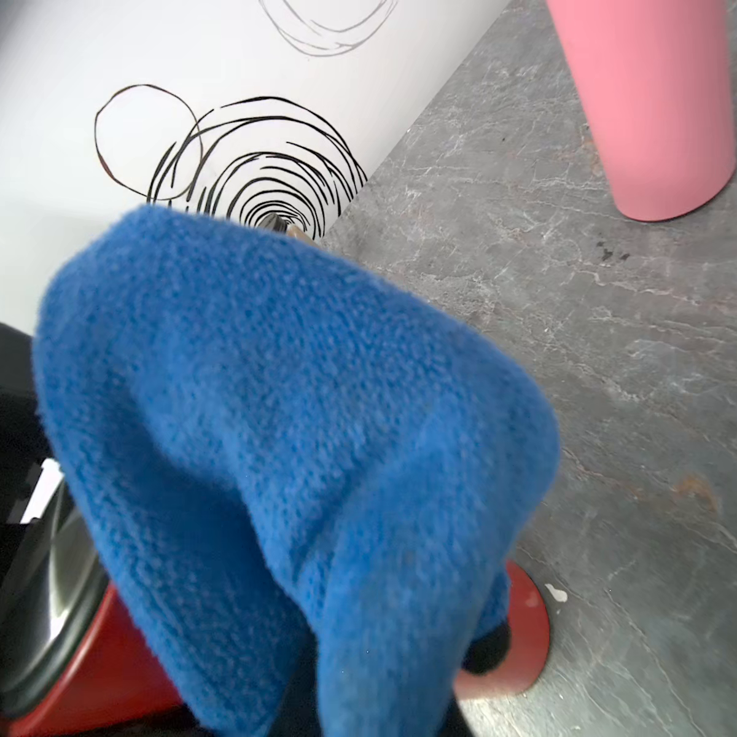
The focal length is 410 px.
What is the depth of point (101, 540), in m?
0.067
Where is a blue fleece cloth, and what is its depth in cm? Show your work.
Location: (306, 449)
Edge pixels: (188, 704), (342, 260)
Apparent size = √((342 - 188)² + (704 - 260)²) = 470 px
Physical size ≈ 7.7 cm
Depth = focal length × physical size / apparent size = 410 × 7.7 / 470 = 6.7 cm
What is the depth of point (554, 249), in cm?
31.0
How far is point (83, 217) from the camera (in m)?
0.511
